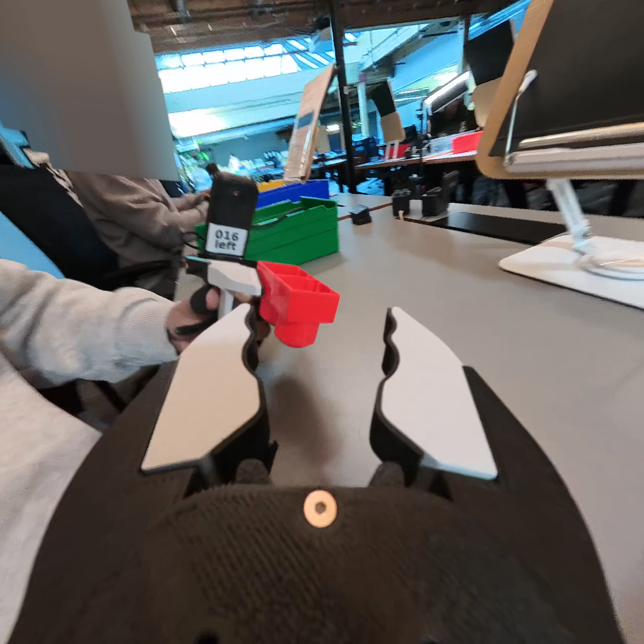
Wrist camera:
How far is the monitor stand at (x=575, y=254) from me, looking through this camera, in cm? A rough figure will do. Roughly 38cm from the viewpoint.
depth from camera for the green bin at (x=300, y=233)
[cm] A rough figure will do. 54cm.
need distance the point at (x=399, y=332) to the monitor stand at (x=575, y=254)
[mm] My estimate is 430mm.
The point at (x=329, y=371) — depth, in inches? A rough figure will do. Roughly 11in from the viewpoint.
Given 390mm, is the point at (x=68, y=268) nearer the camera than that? Nope
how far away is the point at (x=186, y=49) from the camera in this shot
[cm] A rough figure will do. It's roughly 467cm from the lens.
